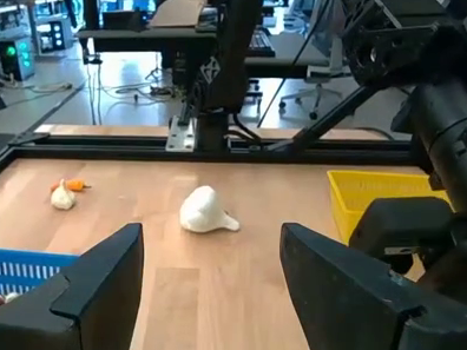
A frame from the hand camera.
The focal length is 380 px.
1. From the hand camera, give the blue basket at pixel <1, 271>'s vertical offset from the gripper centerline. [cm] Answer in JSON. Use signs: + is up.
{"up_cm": -15.9}
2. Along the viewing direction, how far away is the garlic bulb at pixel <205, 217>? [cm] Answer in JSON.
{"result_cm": 47.2}
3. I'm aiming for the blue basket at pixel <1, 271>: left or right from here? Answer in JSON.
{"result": "left"}
